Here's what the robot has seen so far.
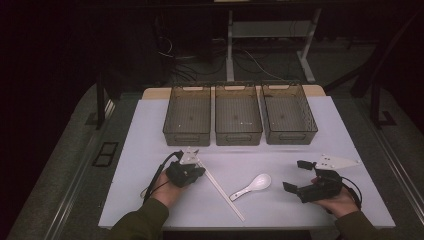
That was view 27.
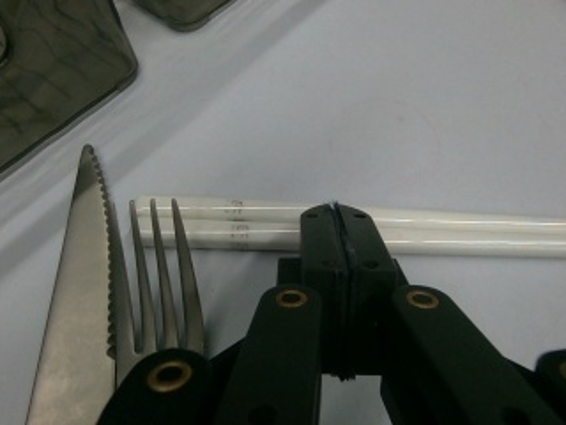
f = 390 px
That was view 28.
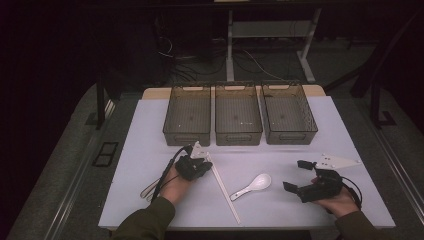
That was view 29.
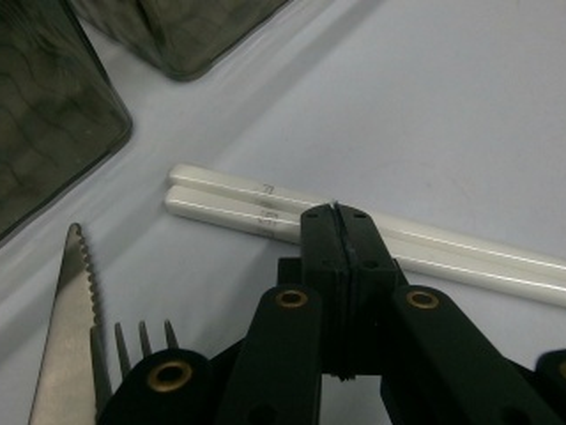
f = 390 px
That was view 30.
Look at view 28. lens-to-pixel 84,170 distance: 0.133 metres
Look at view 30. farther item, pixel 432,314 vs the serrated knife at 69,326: The serrated knife at 69,326
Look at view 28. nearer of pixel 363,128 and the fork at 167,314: The fork at 167,314
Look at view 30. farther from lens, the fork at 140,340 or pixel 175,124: Pixel 175,124
